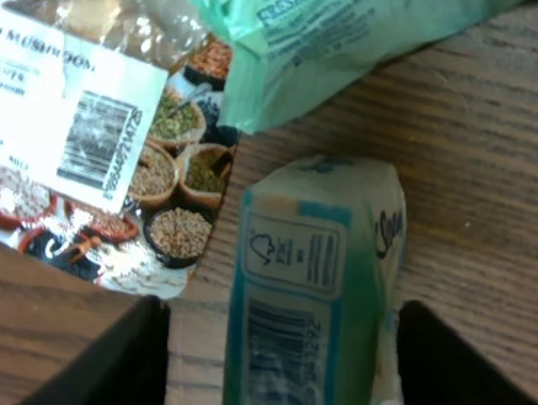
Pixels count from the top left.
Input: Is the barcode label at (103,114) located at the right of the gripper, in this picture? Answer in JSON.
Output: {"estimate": false}
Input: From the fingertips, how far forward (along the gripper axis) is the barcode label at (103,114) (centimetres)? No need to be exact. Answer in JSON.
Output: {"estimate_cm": 4}
